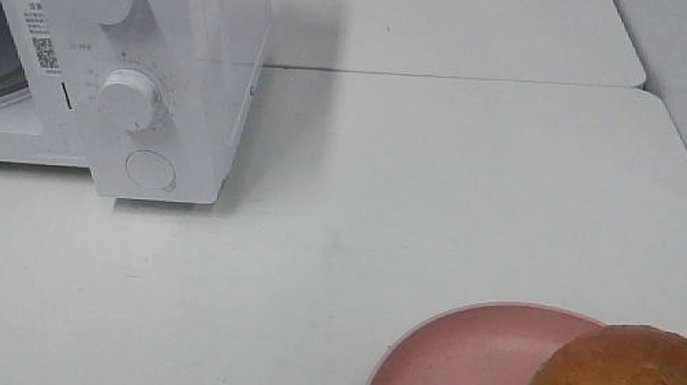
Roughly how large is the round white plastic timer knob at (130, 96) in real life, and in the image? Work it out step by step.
Real size ~ 3.8 cm
Edge pixels: (113, 123), (145, 75)
Apparent size = sqrt((145 - 113)**2 + (123 - 75)**2) = 58 px
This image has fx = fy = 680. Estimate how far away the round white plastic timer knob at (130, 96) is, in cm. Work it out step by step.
Distance = focal length * real size / apparent size = 680 * 3.8 / 58 = 44.6 cm
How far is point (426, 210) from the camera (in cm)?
54.6
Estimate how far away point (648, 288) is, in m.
0.494
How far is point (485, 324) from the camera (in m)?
0.446
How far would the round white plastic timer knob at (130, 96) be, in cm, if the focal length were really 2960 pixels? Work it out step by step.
Distance = focal length * real size / apparent size = 2960 * 3.8 / 58 = 193.9 cm
